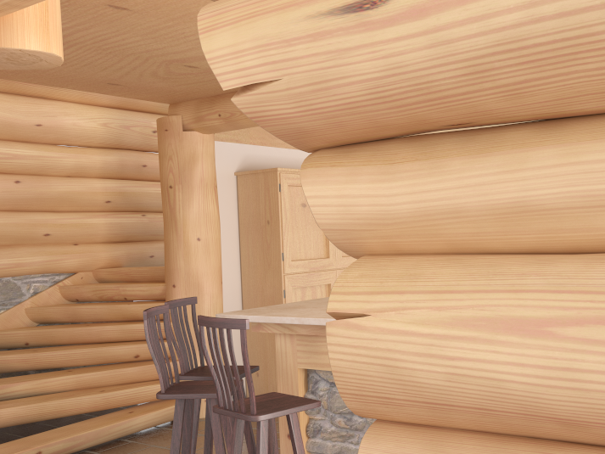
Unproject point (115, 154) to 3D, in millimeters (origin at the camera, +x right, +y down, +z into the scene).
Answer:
(-2026, -792, 8338)

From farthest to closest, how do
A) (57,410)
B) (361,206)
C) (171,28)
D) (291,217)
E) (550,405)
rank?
(291,217)
(57,410)
(171,28)
(361,206)
(550,405)

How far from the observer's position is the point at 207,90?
6.81 m

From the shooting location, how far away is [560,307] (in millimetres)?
1603

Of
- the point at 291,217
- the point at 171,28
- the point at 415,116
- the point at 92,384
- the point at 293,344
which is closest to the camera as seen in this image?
the point at 415,116

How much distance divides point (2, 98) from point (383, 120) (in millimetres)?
6261

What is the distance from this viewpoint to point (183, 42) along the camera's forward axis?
5.17 meters

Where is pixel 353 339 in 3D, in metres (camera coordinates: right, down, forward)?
(0.13, 0.29, 1.92)

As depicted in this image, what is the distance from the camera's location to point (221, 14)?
222 cm

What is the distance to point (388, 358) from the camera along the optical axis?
1.86m

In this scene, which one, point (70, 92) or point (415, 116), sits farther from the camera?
point (70, 92)

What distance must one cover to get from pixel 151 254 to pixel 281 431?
15.1 feet

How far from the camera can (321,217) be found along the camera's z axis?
214cm

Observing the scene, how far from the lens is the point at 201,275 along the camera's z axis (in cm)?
734

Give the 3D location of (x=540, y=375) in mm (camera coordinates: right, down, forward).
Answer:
(521, 325, 1613)

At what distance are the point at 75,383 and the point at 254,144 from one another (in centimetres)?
312

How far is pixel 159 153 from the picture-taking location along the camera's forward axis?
744 cm

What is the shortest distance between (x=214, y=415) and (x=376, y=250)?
2430mm

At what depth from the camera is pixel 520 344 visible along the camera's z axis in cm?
165

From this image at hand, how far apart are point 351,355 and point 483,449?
0.40 m

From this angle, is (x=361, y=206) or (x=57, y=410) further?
(x=57, y=410)

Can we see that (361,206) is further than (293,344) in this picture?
No

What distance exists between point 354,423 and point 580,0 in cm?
301
